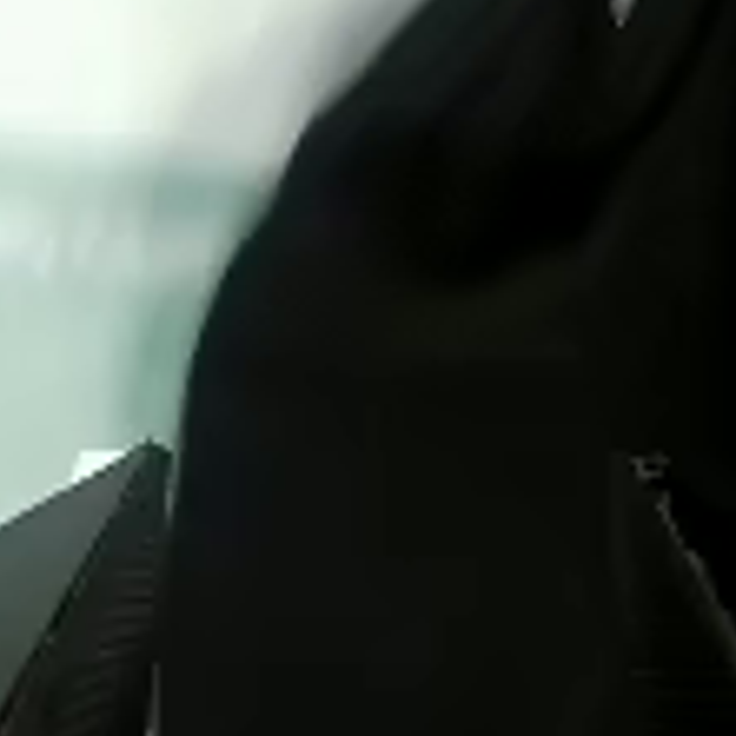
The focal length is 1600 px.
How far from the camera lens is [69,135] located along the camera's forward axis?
0.839 ft

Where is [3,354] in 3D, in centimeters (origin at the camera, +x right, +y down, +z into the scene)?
(-6.1, -0.2, 27.0)

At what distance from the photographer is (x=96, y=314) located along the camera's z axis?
27.5 centimetres

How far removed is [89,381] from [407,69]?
7.8cm

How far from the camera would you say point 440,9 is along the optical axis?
0.905 ft

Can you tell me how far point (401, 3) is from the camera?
272 mm

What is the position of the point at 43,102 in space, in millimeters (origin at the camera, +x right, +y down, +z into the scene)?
(-51, -42, 251)

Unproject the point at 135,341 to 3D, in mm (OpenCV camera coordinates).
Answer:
(-41, -5, 281)

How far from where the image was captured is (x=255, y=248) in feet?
0.933

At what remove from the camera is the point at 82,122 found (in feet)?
0.838

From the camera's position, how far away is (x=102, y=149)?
260 mm

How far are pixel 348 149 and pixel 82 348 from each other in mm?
58

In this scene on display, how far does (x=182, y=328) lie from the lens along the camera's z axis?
28.5 cm

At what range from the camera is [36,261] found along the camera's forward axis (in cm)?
26.5
